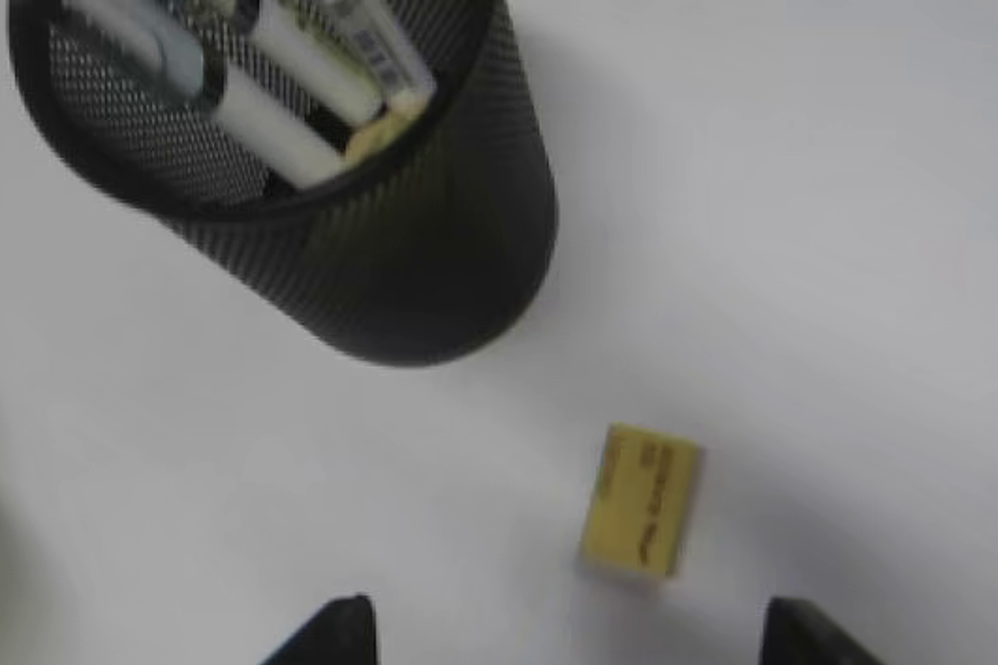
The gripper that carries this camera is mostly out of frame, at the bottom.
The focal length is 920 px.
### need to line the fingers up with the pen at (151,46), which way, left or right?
Going by the photo, left.

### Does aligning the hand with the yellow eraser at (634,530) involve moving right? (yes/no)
yes

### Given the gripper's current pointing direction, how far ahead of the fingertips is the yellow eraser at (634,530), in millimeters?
The yellow eraser at (634,530): 87 mm.

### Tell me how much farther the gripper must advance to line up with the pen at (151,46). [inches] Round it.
3 in more.

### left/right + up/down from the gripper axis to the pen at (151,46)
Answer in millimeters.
Aligning the claw with the pen at (151,46) in the tool frame takes 70 mm left and 75 mm up.

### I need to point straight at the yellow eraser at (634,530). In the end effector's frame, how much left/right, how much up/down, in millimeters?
Move the gripper 18 mm right and 27 mm down.

